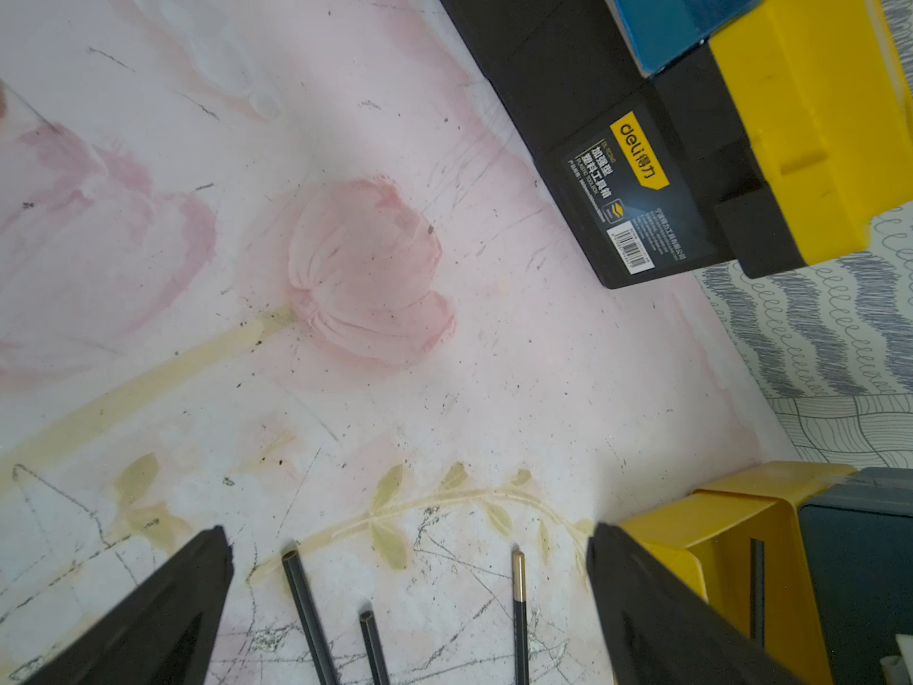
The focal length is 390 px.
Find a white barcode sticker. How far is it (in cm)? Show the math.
Position in the image: (625, 236)
Endpoints: (617, 225), (643, 270)
Apparent size = √((643 - 617)² + (270 - 225)²) = 52 px
Physical size ≈ 4.2 cm
Distance from the camera = focal length × physical size / apparent size = 390 × 4.2 / 52 = 31.5 cm
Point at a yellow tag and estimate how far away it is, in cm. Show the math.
Position in the image: (629, 132)
Endpoints: (620, 117), (658, 189)
Apparent size = √((658 - 620)² + (189 - 117)²) = 81 px
Physical size ≈ 5.4 cm
Distance from the camera = focal length × physical size / apparent size = 390 × 5.4 / 81 = 26.0 cm
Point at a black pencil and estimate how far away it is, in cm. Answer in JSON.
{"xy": [290, 560], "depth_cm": 17.3}
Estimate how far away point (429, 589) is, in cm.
21.1
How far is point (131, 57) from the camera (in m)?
0.179
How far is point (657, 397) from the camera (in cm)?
37.0
